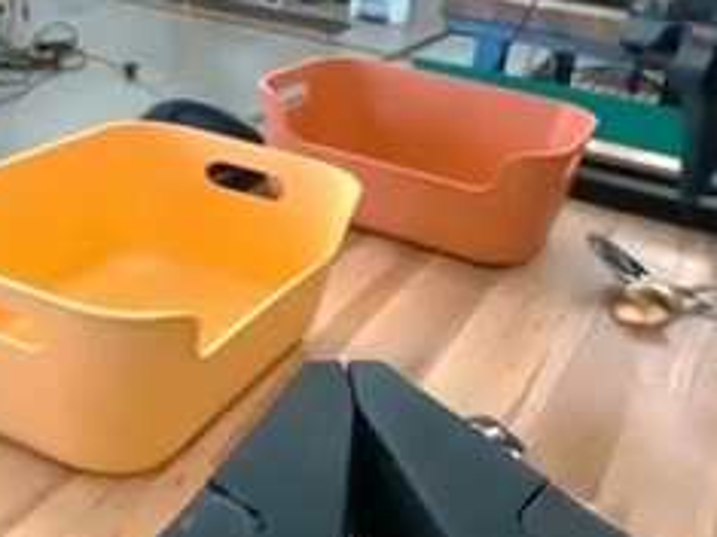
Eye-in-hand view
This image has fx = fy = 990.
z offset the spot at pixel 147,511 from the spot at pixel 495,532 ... 0.29 m
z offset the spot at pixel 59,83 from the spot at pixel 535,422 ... 3.52 m
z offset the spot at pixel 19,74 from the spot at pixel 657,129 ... 2.36 m
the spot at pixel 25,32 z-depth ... 4.59 m
